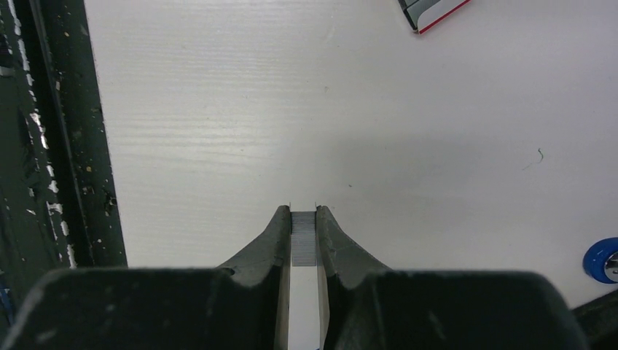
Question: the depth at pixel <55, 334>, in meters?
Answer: ~0.031 m

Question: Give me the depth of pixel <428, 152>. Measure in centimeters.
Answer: ~22.3 cm

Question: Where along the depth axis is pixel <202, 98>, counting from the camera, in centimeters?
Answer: ~21.0 cm

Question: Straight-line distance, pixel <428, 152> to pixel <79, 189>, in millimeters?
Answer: ~265 mm

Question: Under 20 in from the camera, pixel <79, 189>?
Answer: yes

